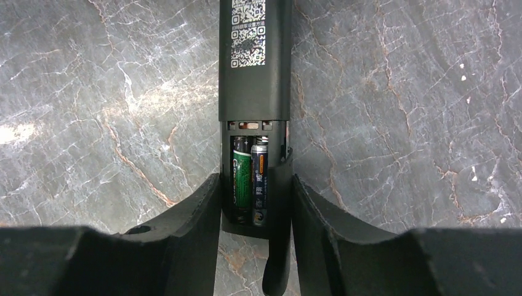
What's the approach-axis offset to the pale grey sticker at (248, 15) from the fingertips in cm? 5.5 centimeters forward.
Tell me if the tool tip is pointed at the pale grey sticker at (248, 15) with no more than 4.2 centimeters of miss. no
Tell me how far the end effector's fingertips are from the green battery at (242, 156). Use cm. Approximately 1.9 centimeters.
